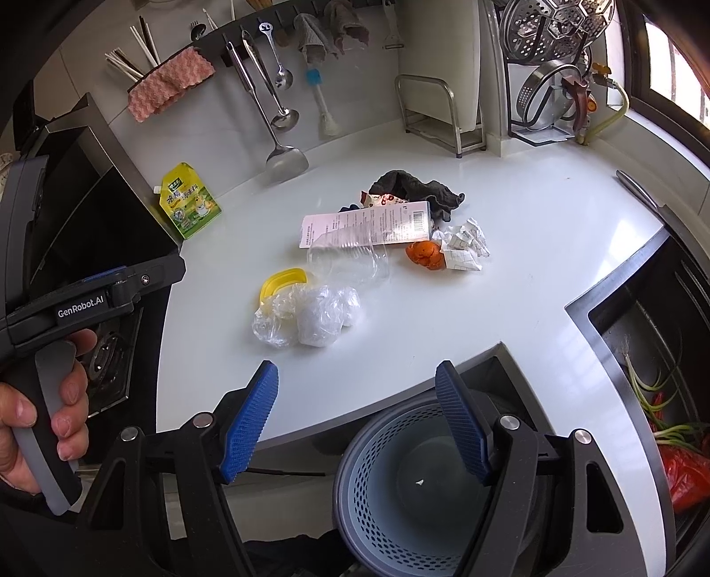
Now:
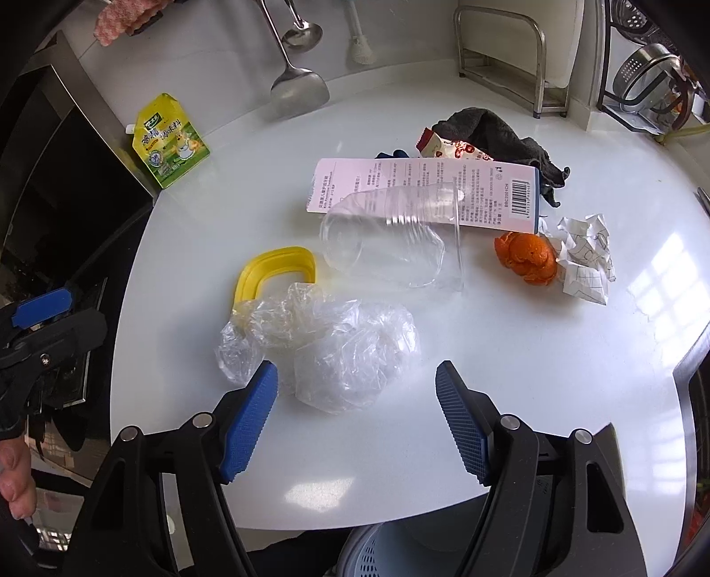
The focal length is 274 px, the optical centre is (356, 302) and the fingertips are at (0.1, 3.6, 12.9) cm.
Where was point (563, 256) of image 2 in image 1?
[443, 248]
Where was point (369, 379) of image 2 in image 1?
[334, 319]
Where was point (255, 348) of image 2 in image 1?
[275, 321]
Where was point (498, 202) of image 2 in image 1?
[406, 226]
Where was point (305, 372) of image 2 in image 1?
[303, 322]
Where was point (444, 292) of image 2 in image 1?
[379, 281]
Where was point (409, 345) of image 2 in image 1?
[353, 302]
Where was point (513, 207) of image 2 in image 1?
[414, 228]
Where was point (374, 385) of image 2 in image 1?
[337, 323]
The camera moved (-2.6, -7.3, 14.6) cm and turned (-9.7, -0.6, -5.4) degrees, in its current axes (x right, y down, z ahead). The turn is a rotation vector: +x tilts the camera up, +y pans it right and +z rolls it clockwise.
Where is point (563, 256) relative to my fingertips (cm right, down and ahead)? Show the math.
Same point in image 1: (443, 248)
Lens distortion: too large to triangulate
Depth by eye ≈ 14.1 cm
Right of the camera ≈ 13.7 cm
Down from the camera ≈ -3.1 cm
From the fingertips = (right, down, depth) − fingertips = (13.7, -3.1, 14.1) − (0.1, 3.6, 12.9) = (13.6, -6.7, 1.2) cm
If I closed now, would that point be between the fingertips? no
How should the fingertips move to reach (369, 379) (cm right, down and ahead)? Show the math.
Same point in image 1: (334, 319)
Lens distortion: small
With the camera's turn undone = (334, 319) rotated by (9.7, 0.6, 5.4) degrees = (337, 271)
Shift in y = 271 − 379 = -108 px
Pixels from centre = 271 − 302 = -31 px
Depth = (focal length × move down − pixels from centre × move ahead) / shift = (274 × (-7.3) − (-31) × 14.6) / (-108) = (-2000.2 − (-452.6)) / (-108) = -1547.6 / (-108) = 14.3 cm
Right of the camera = (x − centre x) × depth / focal length = (369 − 356) × 14.3 / 274 = 0.7 cm
Down from the camera = (y − centre y) × depth / focal length = (379 − 302) × 14.3 / 274 = 4.0 cm
From the fingertips = (right, down, depth) − fingertips = (0.7, 4.0, 14.3) − (0.1, 3.6, 12.9) = (0.6, 0.4, 1.4) cm
If I closed now, would that point be between the fingertips? maybe
